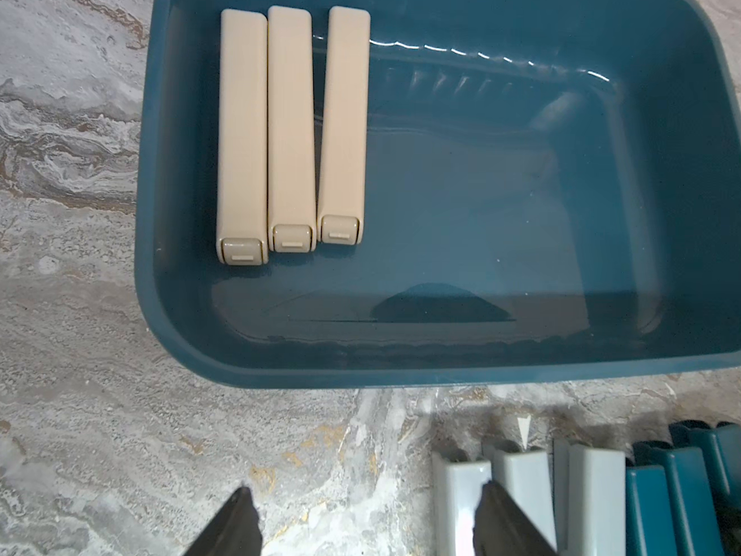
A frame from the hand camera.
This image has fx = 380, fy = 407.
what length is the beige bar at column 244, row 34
Approx. 14.1 cm

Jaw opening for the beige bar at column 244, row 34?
Approx. 2.5 cm

